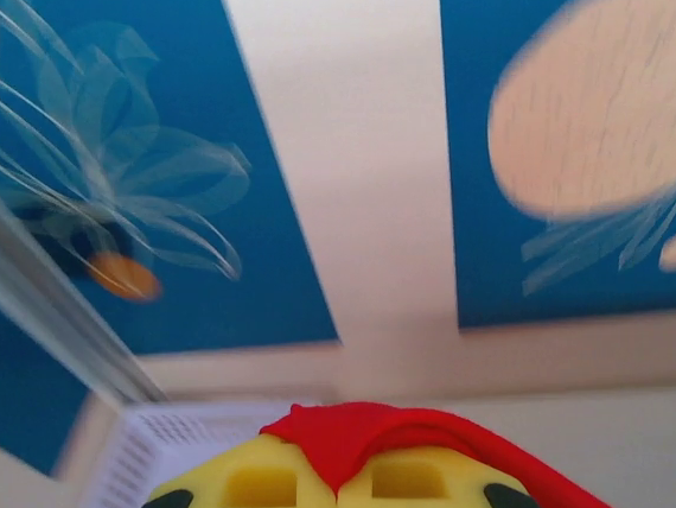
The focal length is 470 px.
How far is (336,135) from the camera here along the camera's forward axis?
33.8 centimetres

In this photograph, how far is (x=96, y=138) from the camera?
1.138 feet

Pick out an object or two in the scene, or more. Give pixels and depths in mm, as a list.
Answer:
- t-shirt (361, 436): 77 mm

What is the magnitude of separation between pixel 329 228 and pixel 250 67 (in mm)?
145

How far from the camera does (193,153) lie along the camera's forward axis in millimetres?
353

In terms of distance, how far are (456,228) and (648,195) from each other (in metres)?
0.15

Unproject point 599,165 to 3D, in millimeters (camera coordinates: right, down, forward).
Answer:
(192, -65, 344)

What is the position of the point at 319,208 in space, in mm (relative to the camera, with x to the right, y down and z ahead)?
(-15, -37, 383)

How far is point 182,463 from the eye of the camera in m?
0.57

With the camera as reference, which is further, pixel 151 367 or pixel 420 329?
pixel 151 367

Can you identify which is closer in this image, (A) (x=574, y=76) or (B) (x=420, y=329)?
(A) (x=574, y=76)

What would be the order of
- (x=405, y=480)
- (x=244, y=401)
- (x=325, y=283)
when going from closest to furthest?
(x=405, y=480) < (x=325, y=283) < (x=244, y=401)

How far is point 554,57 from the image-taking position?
29.4 centimetres

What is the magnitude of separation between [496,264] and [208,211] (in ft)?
0.84

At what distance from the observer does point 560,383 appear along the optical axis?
54.3 cm

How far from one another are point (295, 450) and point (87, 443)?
0.54 meters

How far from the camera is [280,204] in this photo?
1.254 ft

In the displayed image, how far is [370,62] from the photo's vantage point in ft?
0.99
